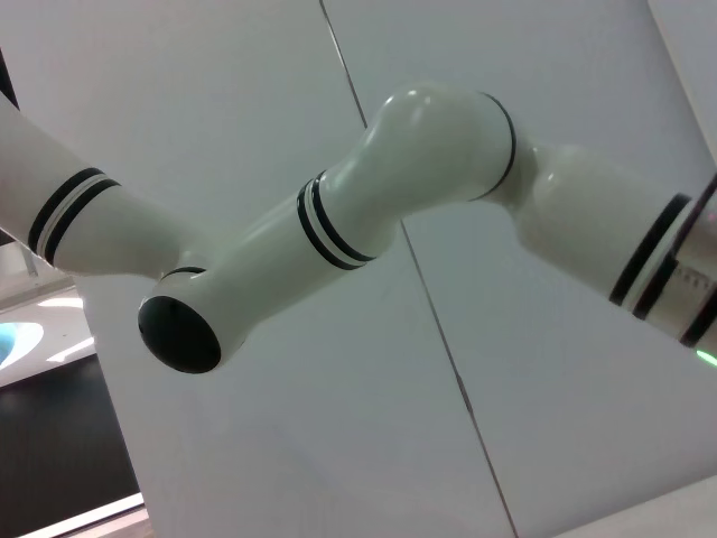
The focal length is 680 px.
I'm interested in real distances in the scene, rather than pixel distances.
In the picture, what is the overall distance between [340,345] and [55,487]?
259.1cm

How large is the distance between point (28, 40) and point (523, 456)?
736 millimetres

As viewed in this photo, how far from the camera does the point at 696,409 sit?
2.609ft

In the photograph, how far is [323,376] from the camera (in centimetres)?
77.6

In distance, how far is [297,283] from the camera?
0.426m

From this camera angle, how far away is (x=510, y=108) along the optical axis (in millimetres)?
800

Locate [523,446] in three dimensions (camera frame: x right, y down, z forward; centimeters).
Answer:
(18.1, 20.2, 78.3)

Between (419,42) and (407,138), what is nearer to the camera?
(407,138)

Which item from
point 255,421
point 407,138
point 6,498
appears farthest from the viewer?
point 6,498

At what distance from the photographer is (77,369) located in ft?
9.511

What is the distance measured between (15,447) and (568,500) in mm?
2751

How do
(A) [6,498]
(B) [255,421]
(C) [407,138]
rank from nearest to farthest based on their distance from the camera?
(C) [407,138] → (B) [255,421] → (A) [6,498]

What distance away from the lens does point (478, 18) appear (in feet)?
2.631

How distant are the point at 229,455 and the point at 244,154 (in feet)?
1.125

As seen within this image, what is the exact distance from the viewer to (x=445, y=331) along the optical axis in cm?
78.6

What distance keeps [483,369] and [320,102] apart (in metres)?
0.362

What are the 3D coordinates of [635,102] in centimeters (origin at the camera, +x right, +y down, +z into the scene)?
(31.8, -19.8, 80.8)

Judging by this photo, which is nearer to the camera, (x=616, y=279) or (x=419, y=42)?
(x=616, y=279)

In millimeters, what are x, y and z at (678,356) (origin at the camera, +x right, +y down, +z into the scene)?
(364, 101, 798)

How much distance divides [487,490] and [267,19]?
597 mm

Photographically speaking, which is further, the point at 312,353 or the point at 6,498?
the point at 6,498

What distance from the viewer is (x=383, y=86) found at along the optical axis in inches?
31.24

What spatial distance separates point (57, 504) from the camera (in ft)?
9.438
